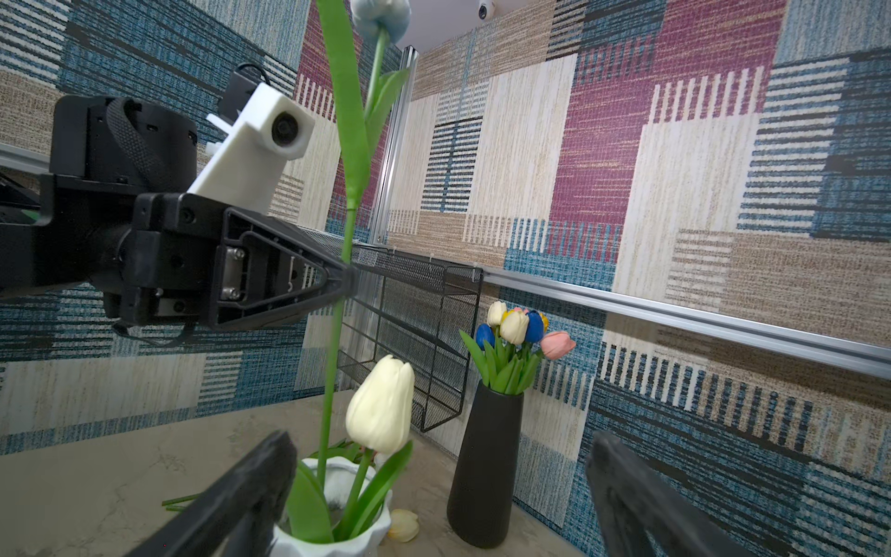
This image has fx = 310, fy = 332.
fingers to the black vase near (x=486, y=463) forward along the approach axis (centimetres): 23.8
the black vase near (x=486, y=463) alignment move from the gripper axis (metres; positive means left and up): [-0.072, -0.359]
